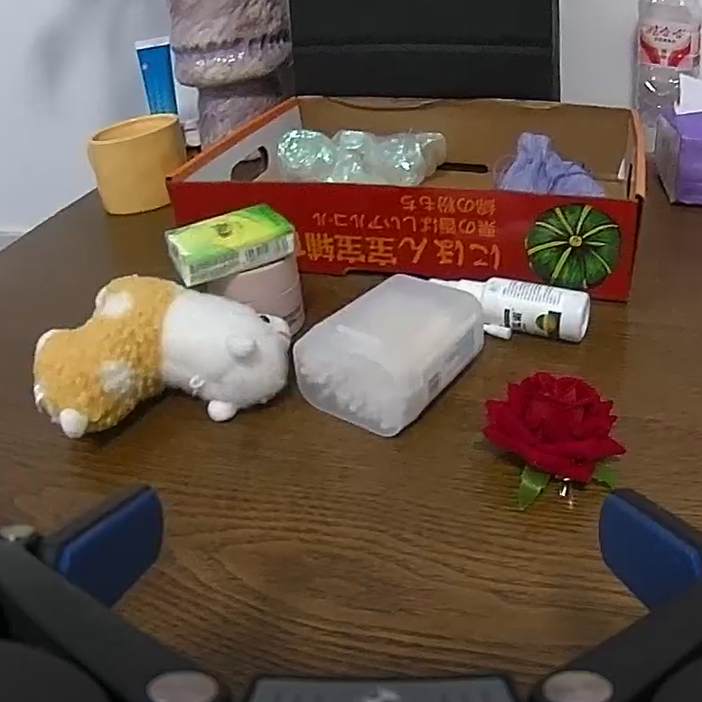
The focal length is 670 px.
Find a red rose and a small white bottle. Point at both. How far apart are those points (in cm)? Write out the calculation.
Red rose: pixel (552, 416), depth ≈ 28.0 cm
Small white bottle: pixel (537, 308), depth ≈ 37.1 cm
Gap across the image ≈ 5.2 cm
Depth gap = 37.1 − 28.0 = 9.1 cm
Distance = √(gap across the image² + depth gap²) = √(5.2² + 9.1²) = 10.5 cm
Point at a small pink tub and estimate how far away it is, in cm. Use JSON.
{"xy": [267, 290], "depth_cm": 38.3}
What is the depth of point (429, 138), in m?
0.56
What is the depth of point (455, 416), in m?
0.33
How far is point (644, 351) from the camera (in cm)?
36.6
